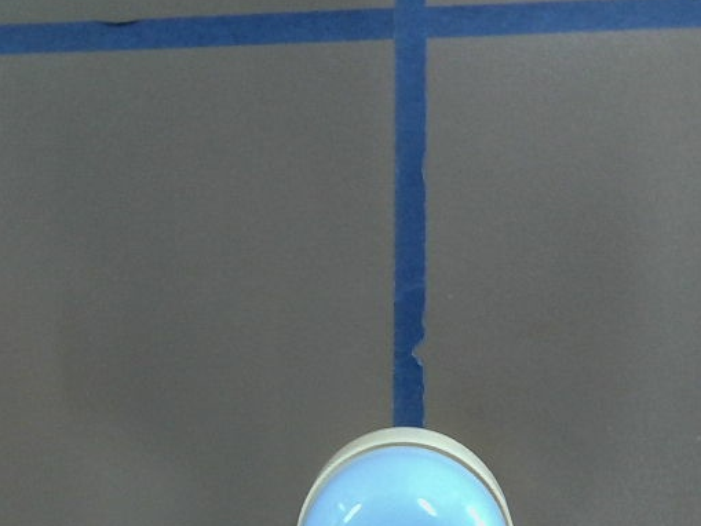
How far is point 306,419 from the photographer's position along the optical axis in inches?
7.95

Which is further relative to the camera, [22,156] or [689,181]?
[22,156]

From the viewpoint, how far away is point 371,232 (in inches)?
7.96

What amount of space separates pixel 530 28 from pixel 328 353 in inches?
4.71

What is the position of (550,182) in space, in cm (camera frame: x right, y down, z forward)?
(6.2, -2.5, 19.6)

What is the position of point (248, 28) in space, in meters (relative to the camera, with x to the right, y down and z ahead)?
(-0.033, -0.076, 0.209)

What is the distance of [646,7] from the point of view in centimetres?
19.4

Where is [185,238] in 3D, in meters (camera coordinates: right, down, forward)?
(-0.054, -0.008, 0.210)

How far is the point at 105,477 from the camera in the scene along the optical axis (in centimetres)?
20.9

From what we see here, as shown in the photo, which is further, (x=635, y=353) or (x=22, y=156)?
(x=22, y=156)

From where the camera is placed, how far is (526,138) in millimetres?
197

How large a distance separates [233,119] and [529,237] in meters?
0.102

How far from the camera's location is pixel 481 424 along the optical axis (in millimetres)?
195

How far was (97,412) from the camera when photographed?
0.210 meters

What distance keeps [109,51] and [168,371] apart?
0.107 m

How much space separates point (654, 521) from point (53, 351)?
0.199m

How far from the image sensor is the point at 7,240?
0.216 m

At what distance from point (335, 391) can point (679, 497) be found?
4.33 inches

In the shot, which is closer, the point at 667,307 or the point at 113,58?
the point at 667,307

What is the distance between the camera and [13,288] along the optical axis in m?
0.216
